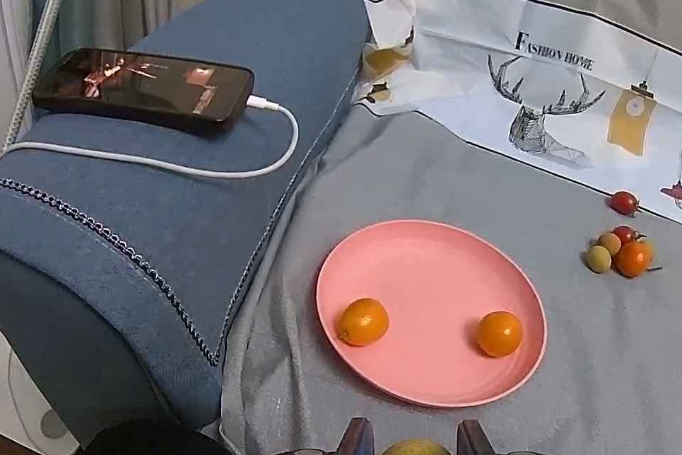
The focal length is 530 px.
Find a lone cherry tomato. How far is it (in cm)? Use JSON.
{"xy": [624, 202], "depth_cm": 62.1}
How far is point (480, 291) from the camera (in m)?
0.482
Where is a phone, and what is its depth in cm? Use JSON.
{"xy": [146, 83], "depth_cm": 31.4}
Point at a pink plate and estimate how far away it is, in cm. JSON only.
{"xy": [432, 284], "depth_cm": 47.7}
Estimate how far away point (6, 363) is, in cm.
74.6
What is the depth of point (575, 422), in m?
0.424
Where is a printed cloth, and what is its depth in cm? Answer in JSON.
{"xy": [678, 114], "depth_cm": 72.5}
